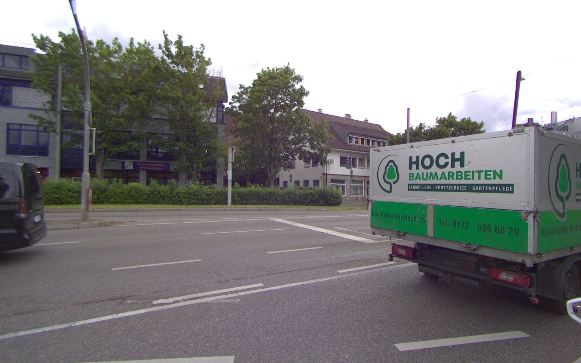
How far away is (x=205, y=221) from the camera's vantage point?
11.4 m

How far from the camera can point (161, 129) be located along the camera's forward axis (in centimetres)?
3051

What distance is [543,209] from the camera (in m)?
3.07

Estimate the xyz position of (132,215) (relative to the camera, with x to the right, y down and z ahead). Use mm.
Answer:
(-6923, 1318, 12896)

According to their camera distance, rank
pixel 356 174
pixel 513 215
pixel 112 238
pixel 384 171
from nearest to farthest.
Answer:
pixel 513 215 → pixel 384 171 → pixel 356 174 → pixel 112 238

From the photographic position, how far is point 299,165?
40772 mm

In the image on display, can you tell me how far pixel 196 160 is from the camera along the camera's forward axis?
27.6m

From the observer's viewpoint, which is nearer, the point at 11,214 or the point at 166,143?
the point at 11,214

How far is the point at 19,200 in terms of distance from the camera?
527cm

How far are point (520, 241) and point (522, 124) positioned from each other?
1066 mm

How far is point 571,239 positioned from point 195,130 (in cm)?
2596

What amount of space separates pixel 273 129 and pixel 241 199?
41.7ft

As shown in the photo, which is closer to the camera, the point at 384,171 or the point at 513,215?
the point at 513,215

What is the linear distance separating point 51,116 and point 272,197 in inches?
875

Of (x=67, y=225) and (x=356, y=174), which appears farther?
(x=67, y=225)

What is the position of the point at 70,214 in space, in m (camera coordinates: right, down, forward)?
(-4.24, 0.56, 5.67)

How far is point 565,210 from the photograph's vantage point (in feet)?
11.0

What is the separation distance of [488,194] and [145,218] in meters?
12.1

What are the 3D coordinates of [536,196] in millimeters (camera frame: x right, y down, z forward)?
(2459, 124, 3002)

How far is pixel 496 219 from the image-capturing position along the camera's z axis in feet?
8.33

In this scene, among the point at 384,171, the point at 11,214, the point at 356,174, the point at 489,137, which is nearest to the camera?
the point at 489,137

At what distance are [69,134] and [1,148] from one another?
16.8 ft

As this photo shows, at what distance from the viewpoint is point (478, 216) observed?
104 inches
